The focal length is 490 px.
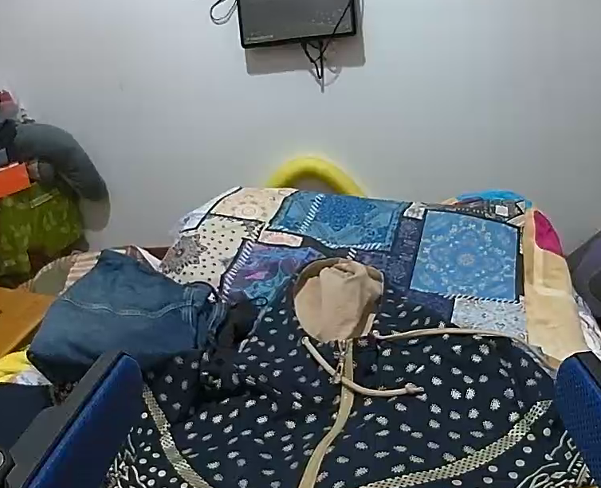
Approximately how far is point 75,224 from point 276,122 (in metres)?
0.95

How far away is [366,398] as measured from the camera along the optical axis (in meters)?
0.50

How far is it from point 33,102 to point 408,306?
74.92 inches

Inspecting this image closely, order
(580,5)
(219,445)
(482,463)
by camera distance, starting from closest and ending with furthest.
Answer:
(482,463), (219,445), (580,5)

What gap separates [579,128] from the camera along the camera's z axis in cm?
149.4

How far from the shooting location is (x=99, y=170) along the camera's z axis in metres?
1.89

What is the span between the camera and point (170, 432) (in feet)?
1.69

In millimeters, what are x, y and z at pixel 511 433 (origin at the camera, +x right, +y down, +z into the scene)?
(187, 175, 394)

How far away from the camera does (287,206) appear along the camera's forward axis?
3.351 feet

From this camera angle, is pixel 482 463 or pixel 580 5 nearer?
pixel 482 463

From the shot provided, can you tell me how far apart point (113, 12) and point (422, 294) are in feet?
5.14

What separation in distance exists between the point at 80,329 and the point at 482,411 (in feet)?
1.59

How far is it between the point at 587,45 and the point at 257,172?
1.27m

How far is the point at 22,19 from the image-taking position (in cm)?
170.2

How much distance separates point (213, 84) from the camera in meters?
1.68

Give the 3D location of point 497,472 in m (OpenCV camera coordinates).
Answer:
(0.157, 0.190, 0.349)

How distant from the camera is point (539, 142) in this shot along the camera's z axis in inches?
60.89

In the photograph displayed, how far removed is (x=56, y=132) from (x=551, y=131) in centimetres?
181.7

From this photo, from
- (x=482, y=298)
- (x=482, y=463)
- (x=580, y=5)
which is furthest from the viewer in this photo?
(x=580, y=5)

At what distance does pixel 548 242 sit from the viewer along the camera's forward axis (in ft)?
2.98

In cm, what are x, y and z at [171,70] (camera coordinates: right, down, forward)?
(-48.1, -62.8, 168.6)

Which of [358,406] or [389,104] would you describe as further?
[389,104]

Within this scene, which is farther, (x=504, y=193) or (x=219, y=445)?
(x=504, y=193)
